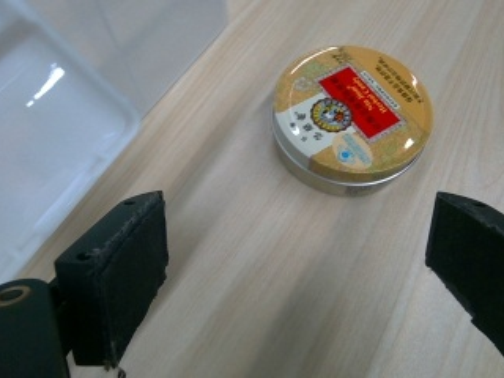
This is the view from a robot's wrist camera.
Checking: how far is the red label from my camera right now, in cm?
14.7 cm
I'm about to grab the round tin. How wide is it, in cm?
6.8 cm
Estimate, in the real 3D scene, the distance from the red label near 375,118 to the round tin near 352,106. Use cm.
1.2 cm
Estimate depth: the round tin. Use cm.
15.0 cm
